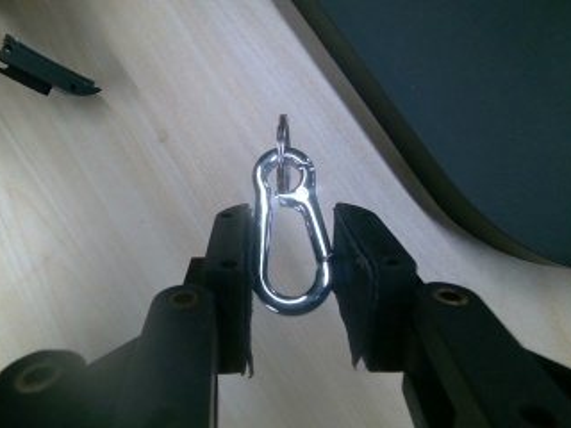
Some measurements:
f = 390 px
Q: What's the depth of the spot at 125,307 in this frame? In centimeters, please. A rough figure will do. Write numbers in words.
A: eighteen centimetres
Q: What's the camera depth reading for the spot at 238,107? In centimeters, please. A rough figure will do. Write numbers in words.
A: eighteen centimetres
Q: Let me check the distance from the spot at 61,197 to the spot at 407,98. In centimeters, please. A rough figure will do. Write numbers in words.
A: seventeen centimetres
